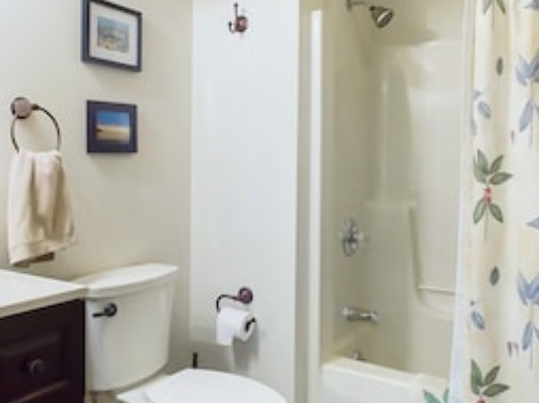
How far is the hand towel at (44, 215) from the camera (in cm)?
164.2
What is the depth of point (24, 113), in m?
1.714
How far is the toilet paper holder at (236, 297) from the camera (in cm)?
223.8
